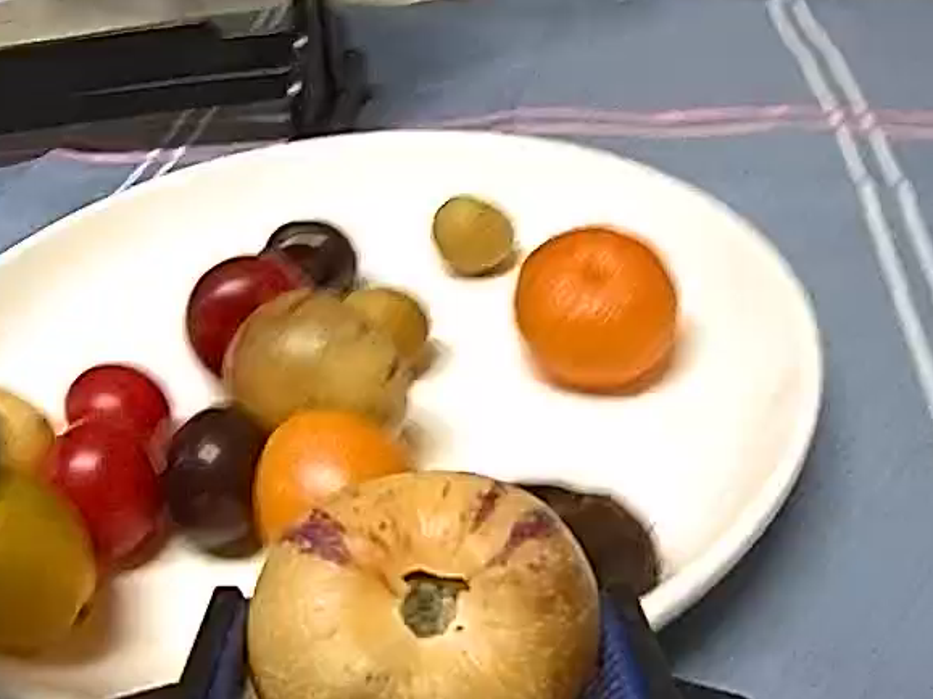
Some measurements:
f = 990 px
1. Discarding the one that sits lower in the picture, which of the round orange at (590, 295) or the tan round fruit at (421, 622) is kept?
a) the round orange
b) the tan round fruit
a) the round orange
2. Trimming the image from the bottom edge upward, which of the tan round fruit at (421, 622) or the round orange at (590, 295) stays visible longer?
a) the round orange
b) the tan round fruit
a) the round orange
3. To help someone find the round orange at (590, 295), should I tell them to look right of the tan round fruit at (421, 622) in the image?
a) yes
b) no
a) yes
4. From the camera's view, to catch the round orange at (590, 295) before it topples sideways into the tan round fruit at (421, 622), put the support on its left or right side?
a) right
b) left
b) left
